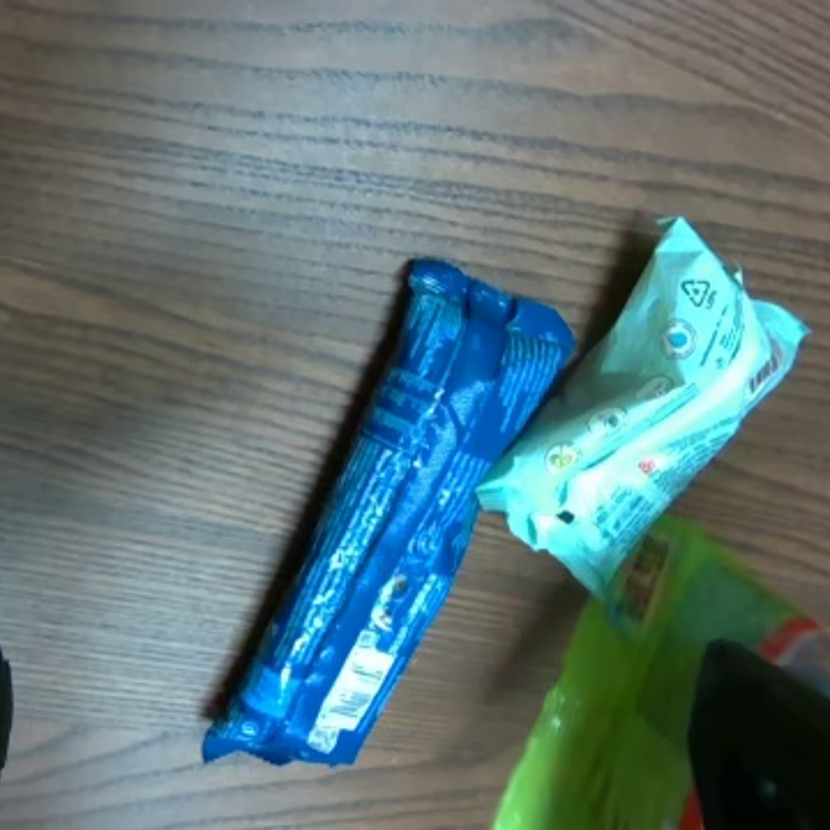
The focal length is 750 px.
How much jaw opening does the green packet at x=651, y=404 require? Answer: The real width of the green packet at x=651, y=404 is roughly 5.6 centimeters.
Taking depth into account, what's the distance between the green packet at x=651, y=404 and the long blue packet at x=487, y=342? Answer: Going straight from the green packet at x=651, y=404 to the long blue packet at x=487, y=342 covers 5.7 centimeters.
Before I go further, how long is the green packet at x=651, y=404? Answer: Along its longest axis, the green packet at x=651, y=404 measures 11.5 centimeters.
